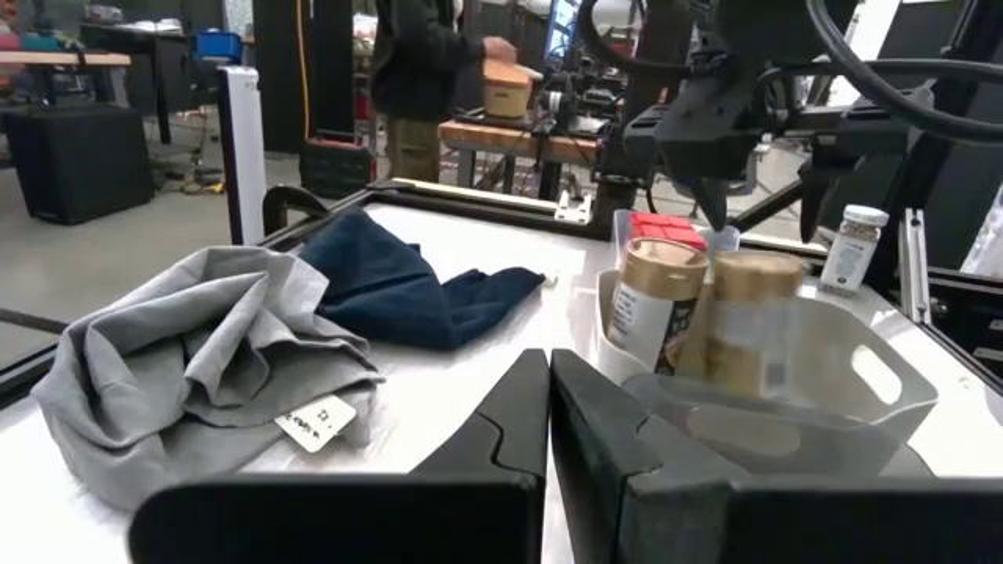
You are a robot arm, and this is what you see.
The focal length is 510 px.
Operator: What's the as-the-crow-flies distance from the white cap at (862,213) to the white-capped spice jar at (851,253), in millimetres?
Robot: 49 mm.
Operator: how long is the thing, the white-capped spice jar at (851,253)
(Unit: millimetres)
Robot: 110 mm.
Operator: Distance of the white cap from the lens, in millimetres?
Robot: 594 mm.
